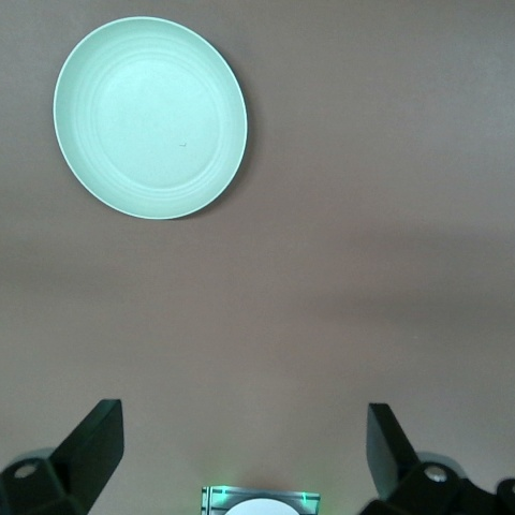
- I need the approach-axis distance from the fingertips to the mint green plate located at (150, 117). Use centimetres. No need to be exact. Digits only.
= 36
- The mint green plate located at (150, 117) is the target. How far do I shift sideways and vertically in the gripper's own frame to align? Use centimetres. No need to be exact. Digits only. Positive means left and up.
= (14, 19)
